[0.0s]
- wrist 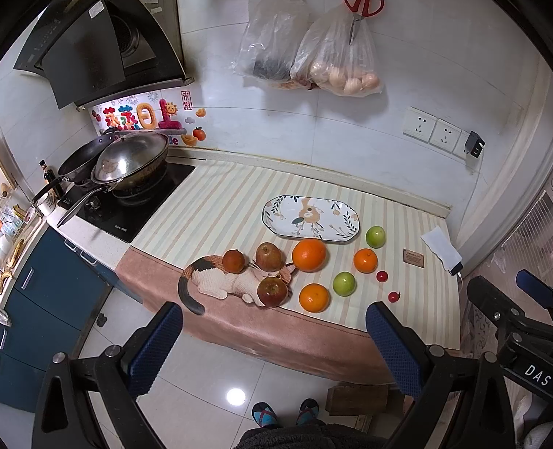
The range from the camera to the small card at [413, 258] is 0.56 m.
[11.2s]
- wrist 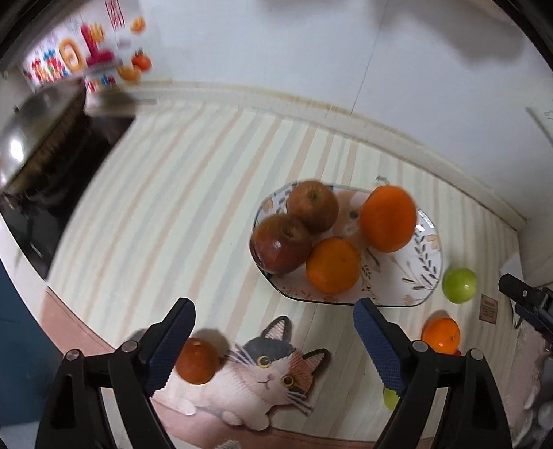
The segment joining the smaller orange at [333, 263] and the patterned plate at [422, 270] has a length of 0.16 m.
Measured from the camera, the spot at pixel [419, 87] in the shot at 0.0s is 0.43 m away.
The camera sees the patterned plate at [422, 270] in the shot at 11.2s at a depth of 0.27 m.
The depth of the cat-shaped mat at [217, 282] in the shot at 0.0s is 0.52 m.
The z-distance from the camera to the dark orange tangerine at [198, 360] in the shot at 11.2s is 0.19 m.
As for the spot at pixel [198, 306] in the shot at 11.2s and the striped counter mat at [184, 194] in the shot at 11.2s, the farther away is the striped counter mat at [184, 194] in the shot at 11.2s.
